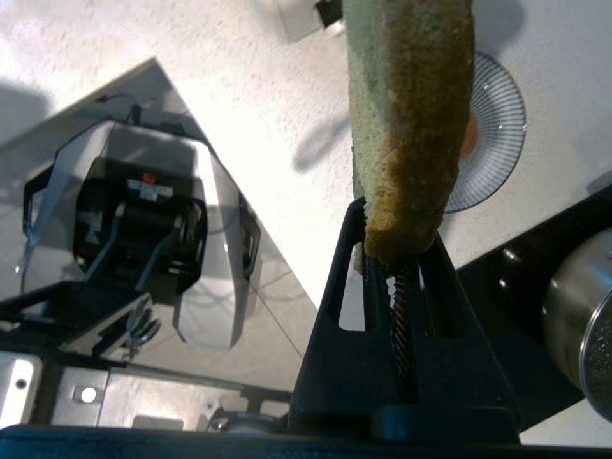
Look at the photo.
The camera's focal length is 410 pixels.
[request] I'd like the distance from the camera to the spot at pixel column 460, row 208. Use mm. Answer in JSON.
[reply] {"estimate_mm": 478}
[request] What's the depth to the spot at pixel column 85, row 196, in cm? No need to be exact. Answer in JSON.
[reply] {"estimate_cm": 114}
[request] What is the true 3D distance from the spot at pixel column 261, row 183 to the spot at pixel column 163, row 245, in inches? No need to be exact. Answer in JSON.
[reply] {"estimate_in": 30}
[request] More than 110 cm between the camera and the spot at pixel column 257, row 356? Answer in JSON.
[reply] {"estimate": true}
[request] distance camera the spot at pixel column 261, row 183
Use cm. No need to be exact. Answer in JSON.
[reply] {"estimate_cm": 48}
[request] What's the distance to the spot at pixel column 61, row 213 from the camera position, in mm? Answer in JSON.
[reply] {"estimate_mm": 1144}
